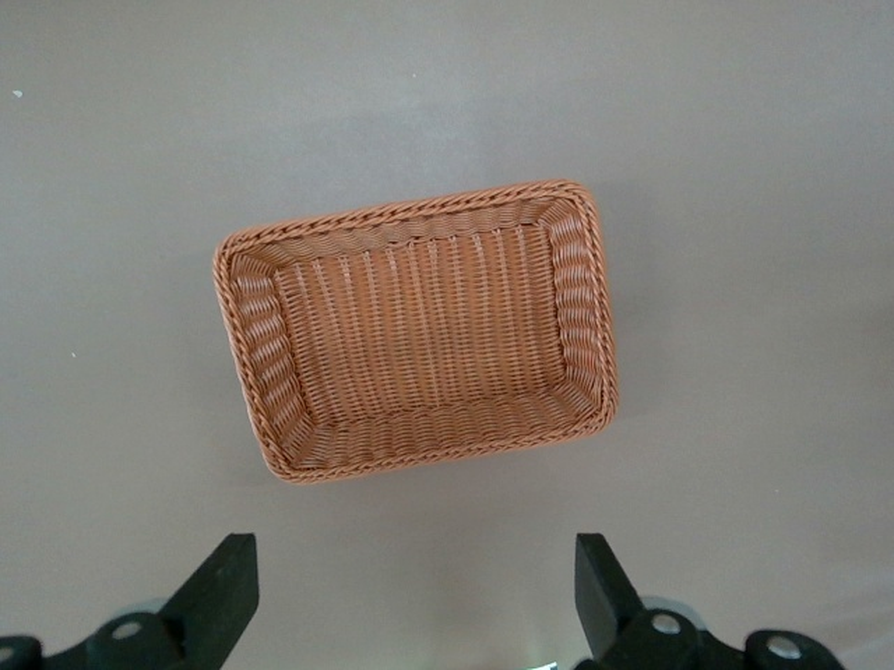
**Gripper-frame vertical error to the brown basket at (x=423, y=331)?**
3.8 cm up

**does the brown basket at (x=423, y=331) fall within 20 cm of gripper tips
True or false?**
false

